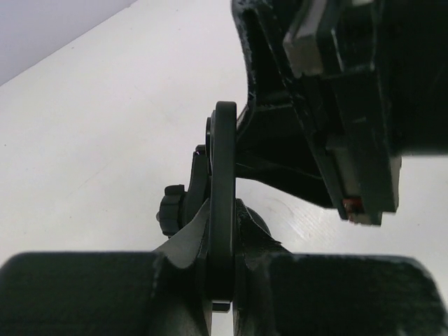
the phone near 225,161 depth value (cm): 9.5
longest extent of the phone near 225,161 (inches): 2.6
